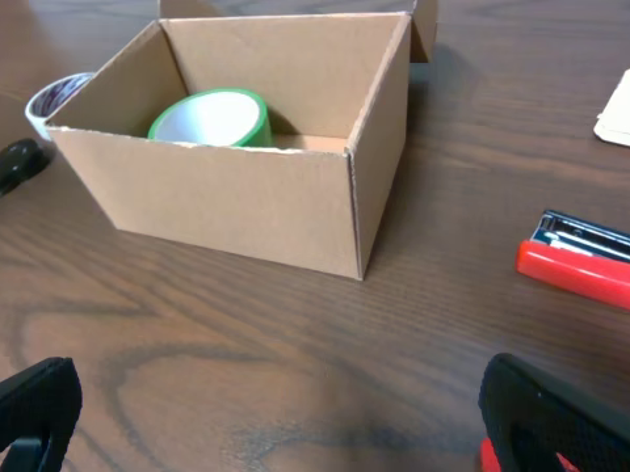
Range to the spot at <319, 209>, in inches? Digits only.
8.4
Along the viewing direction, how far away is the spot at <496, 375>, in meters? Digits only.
0.094
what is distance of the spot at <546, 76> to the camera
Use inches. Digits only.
14.5
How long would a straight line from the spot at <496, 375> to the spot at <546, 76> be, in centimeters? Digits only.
35.3
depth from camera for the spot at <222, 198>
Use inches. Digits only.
9.2
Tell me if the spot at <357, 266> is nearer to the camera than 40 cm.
yes
